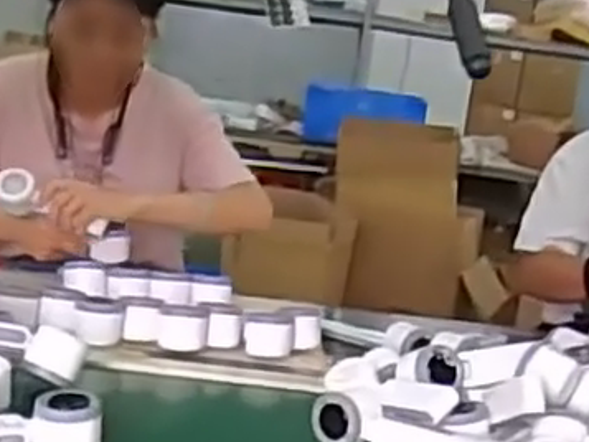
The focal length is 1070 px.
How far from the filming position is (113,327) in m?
1.323

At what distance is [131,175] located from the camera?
5.802 feet

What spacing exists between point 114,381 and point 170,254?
568mm

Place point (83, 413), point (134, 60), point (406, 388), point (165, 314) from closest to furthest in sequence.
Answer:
point (83, 413) → point (406, 388) → point (165, 314) → point (134, 60)

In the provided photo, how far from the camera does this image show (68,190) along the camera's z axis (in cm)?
156.5

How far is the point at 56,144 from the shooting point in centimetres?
173.1

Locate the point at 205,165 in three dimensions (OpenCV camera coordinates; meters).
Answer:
(-0.146, -0.090, 1.769)

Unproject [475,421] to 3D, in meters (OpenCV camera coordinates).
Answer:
(0.186, 0.206, 1.083)

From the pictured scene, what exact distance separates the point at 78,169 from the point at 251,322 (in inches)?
20.92

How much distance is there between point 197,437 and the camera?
1.348m

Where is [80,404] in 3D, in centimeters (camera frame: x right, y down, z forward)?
(-19.8, 17.0, 99.3)

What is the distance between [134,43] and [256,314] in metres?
0.553

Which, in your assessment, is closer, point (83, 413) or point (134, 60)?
point (83, 413)

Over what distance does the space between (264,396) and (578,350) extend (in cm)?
40.9

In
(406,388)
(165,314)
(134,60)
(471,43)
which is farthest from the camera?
(134,60)

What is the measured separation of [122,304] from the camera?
52.15 inches

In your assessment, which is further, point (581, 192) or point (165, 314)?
point (581, 192)

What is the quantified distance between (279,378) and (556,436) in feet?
1.335

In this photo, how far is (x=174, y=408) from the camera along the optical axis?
1.342 m

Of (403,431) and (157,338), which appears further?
(157,338)

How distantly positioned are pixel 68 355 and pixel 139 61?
0.700m

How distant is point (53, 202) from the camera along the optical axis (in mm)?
1561

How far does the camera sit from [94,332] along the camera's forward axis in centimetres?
131.5
